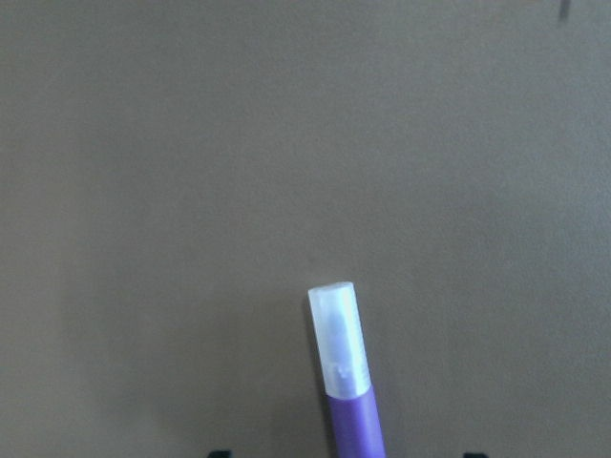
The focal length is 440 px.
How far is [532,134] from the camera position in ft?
0.511

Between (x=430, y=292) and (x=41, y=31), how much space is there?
0.547ft

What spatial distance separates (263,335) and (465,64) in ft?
0.392

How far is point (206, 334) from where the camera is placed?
15.7cm

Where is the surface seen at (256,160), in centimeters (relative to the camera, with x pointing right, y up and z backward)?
(-1.8, 2.4, -15.7)

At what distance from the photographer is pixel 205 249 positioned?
0.514 ft

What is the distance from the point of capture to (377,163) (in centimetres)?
15.6

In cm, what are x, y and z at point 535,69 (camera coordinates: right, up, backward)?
(8.1, 5.6, -15.6)

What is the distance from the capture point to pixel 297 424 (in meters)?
0.156

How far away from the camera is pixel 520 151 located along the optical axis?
156mm

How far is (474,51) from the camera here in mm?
156

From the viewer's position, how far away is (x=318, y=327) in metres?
0.147

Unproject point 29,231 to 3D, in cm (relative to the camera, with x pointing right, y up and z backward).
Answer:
(-9.9, -0.1, -15.7)

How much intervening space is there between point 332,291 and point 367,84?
74 mm

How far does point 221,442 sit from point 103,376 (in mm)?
48

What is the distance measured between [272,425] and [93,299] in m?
0.078

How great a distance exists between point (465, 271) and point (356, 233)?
4.1cm

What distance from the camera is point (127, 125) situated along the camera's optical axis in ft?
0.515
